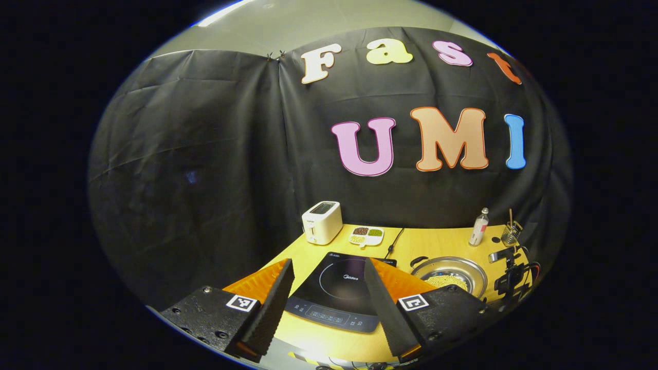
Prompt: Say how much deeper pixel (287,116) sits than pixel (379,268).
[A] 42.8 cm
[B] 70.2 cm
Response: [B] 70.2 cm

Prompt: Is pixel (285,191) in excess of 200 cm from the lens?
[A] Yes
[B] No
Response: [B] No

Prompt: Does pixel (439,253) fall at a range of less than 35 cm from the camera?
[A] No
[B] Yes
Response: [A] No

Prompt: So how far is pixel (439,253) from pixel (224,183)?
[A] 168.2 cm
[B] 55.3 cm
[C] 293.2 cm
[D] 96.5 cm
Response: [D] 96.5 cm

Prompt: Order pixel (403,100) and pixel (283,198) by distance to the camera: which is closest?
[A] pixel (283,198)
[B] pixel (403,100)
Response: [B] pixel (403,100)

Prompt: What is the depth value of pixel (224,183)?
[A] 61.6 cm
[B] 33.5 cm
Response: [A] 61.6 cm

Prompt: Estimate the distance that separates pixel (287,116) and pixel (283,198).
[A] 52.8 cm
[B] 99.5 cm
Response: [A] 52.8 cm

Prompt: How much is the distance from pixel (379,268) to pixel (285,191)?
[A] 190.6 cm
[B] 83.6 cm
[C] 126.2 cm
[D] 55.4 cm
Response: [B] 83.6 cm

